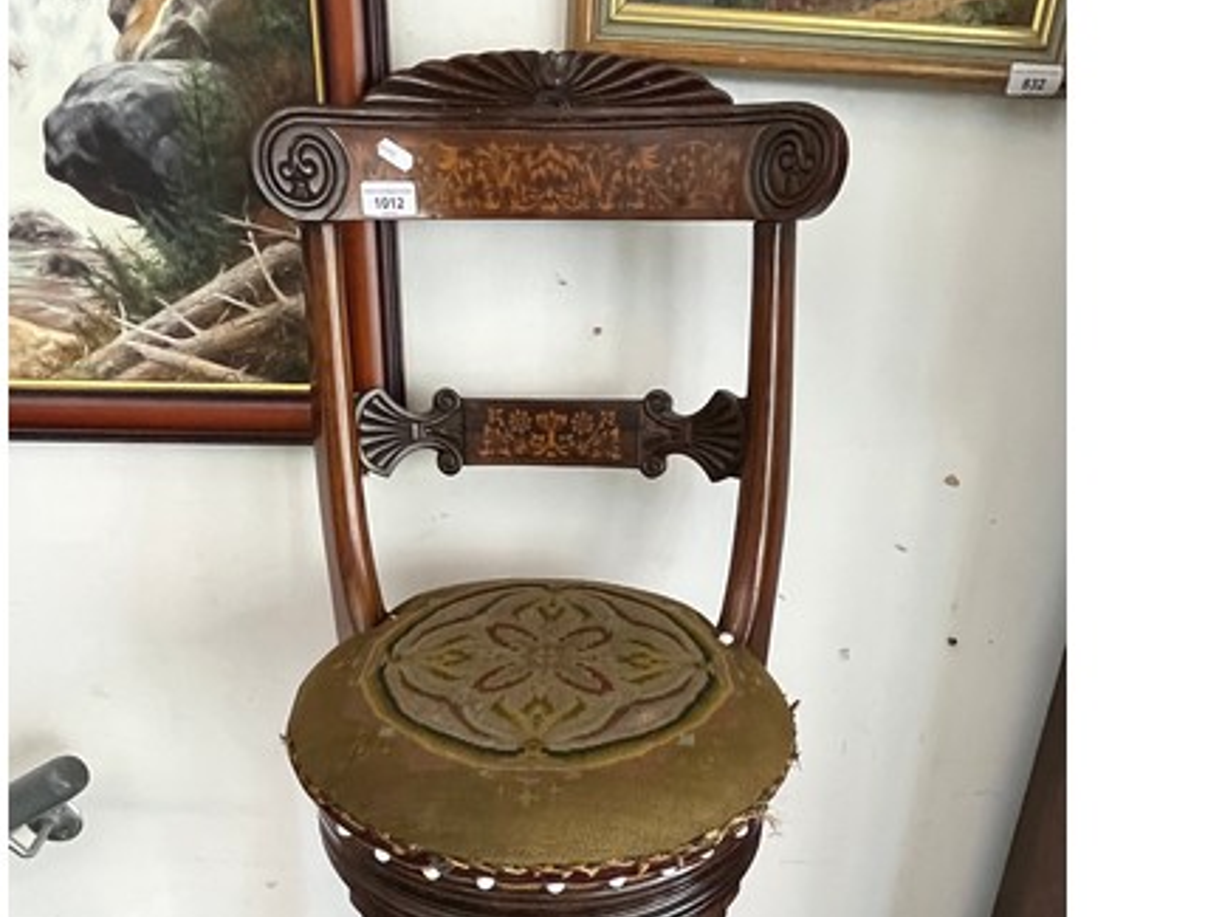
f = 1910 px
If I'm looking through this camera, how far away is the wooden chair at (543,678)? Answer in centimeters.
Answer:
About 123 cm.
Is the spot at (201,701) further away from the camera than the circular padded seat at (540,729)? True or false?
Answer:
true
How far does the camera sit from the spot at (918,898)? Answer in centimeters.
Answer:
The spot at (918,898) sits about 165 cm away.
